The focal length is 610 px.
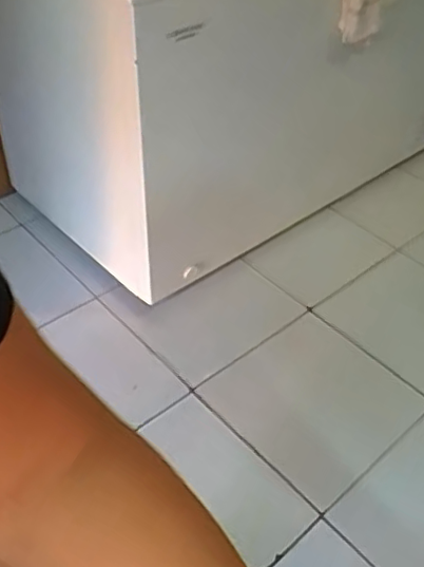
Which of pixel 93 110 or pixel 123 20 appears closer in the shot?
pixel 123 20

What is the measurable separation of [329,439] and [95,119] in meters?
0.837

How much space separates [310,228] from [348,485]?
0.807 m

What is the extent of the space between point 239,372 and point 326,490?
0.323 metres

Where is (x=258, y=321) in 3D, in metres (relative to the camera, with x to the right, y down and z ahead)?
(0.118, 0.093, 1.510)

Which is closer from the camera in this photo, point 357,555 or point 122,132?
point 357,555

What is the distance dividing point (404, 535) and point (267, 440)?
1.050 ft

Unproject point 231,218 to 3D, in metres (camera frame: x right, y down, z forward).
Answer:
(0.062, -0.206, 1.899)

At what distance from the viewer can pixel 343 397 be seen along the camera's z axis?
1370 mm

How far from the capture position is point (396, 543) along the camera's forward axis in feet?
3.716

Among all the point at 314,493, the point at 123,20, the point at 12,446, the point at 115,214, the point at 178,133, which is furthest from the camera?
the point at 178,133

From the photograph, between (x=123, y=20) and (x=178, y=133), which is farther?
(x=178, y=133)

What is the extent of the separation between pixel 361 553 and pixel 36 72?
1.199 m

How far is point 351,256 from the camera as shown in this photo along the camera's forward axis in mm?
1690

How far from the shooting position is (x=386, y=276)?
66.46 inches

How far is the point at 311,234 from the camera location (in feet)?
5.789

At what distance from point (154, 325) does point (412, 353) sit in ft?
2.339

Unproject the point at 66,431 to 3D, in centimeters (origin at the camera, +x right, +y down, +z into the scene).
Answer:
(-7.1, 7.3, 31.1)

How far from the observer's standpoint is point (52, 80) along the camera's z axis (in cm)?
135.3

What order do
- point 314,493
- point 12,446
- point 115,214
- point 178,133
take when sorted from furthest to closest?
point 178,133 > point 115,214 > point 314,493 > point 12,446

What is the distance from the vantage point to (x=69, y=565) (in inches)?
11.80

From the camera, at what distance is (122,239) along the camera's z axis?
1438 millimetres

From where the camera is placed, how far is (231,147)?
6.083 feet
